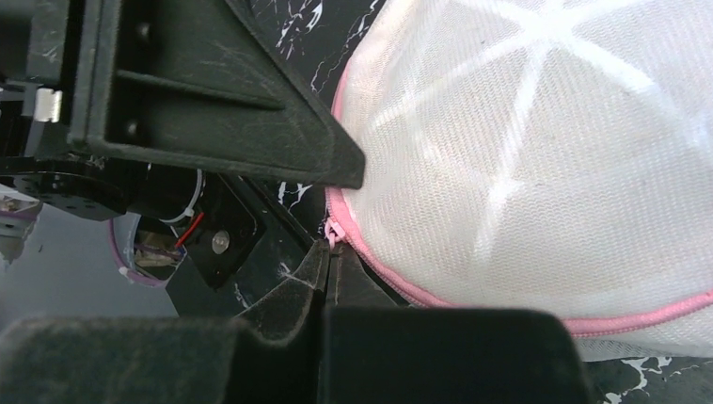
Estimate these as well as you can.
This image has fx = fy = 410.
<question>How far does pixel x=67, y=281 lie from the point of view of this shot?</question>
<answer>465 mm</answer>
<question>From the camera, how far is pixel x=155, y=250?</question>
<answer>389 mm</answer>
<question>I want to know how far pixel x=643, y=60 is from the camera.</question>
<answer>96 mm</answer>
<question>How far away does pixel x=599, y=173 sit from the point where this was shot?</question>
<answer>99 mm</answer>
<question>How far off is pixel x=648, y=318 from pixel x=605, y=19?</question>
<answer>75 mm</answer>
